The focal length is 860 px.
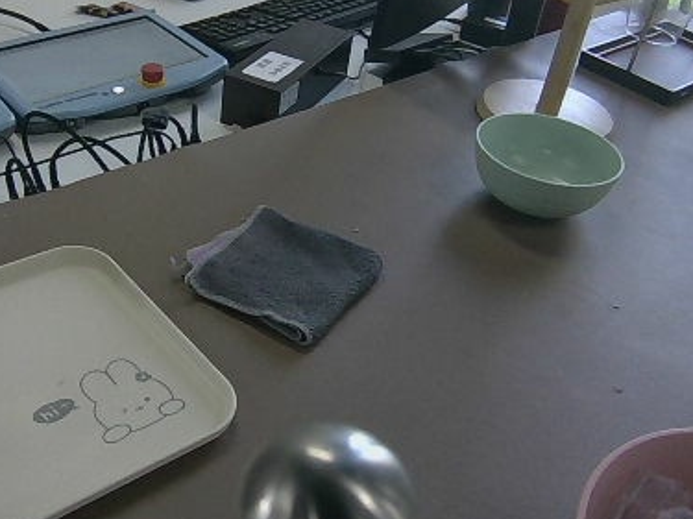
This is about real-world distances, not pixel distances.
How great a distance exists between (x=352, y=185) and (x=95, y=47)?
53.1cm

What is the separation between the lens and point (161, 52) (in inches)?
45.64

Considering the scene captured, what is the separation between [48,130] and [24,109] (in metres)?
0.039

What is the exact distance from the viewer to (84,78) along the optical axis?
107.1cm

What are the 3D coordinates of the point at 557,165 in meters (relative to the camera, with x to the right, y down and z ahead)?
(0.202, -0.092, 0.857)

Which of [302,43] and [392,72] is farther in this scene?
[392,72]

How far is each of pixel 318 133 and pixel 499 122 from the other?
0.180 m

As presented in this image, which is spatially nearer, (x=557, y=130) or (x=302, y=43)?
(x=557, y=130)

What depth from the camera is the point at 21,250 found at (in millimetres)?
662

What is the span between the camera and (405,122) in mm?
936

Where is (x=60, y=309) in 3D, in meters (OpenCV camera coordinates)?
(-0.210, 0.037, 0.614)

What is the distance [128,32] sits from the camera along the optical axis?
119.8 cm

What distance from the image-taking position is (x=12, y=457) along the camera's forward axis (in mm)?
507

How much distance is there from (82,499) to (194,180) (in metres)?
0.368

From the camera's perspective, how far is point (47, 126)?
3.226 feet

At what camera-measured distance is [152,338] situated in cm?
60.4

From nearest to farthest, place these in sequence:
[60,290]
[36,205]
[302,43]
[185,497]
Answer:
[185,497] → [60,290] → [36,205] → [302,43]

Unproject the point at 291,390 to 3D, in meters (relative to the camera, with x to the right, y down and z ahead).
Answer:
(-0.038, 0.090, 0.591)

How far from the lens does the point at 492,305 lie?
702 mm

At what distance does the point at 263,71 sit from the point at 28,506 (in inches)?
27.75

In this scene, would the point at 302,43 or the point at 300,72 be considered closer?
the point at 300,72

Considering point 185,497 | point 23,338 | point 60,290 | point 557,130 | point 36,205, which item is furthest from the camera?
point 557,130

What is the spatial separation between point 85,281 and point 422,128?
43.0 cm
